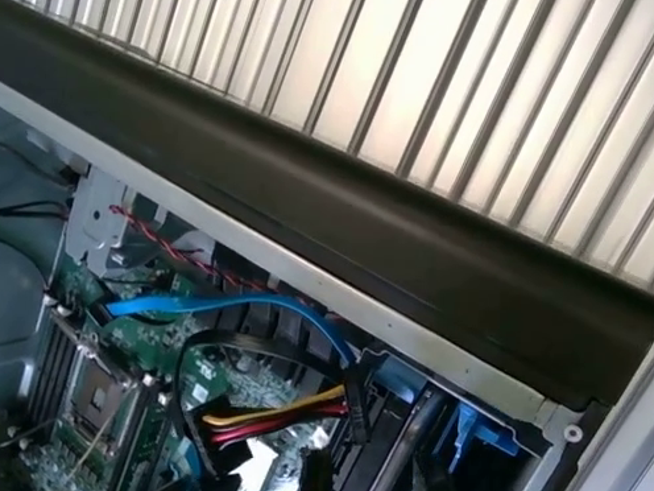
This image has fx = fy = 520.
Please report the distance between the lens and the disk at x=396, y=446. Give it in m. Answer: About 0.188 metres
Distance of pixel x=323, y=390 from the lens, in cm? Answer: About 26.5 centimetres
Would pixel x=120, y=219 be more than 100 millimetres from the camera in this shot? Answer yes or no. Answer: Yes
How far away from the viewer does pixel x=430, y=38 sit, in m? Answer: About 0.334 metres
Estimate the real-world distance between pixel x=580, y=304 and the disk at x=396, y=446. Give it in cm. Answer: About 8.6 centimetres
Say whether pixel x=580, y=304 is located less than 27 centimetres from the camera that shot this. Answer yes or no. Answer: Yes
